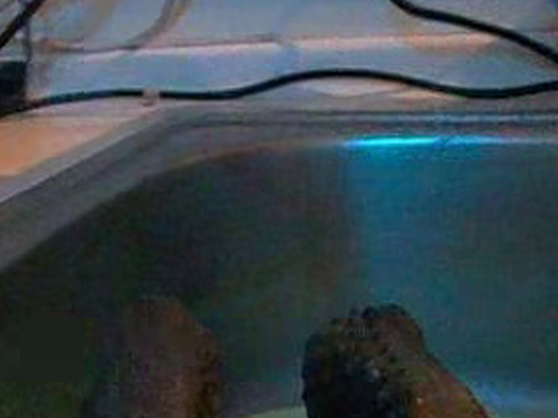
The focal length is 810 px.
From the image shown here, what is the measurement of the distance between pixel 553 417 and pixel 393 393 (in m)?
0.40

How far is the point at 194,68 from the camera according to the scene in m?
0.56

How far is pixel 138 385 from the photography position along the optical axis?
77 millimetres

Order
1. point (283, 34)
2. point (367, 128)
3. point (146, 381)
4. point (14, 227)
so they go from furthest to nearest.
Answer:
point (283, 34) → point (367, 128) → point (14, 227) → point (146, 381)

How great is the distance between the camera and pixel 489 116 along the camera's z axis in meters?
0.46

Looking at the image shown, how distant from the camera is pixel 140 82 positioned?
0.57 metres

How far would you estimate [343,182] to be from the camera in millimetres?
451

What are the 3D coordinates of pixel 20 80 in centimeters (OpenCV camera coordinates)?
(-18.7, -9.4, 57.2)

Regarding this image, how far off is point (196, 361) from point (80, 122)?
1.490ft

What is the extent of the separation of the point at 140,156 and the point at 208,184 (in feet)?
0.13

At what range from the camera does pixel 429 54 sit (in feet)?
1.68

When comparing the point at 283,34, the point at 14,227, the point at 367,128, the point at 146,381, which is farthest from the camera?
the point at 283,34

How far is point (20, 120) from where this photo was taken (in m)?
0.54

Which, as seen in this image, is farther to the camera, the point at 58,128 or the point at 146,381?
the point at 58,128

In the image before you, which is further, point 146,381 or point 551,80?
point 551,80

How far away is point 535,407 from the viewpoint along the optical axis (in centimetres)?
45.1

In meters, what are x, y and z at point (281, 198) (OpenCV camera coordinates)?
(0.001, -0.006, 0.449)

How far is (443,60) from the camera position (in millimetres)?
507

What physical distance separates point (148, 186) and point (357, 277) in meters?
0.14

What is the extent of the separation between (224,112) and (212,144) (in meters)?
0.06

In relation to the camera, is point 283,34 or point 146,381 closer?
point 146,381

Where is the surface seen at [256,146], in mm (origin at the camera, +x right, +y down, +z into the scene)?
(-13, -35, 447)

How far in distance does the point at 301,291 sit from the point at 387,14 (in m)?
0.19
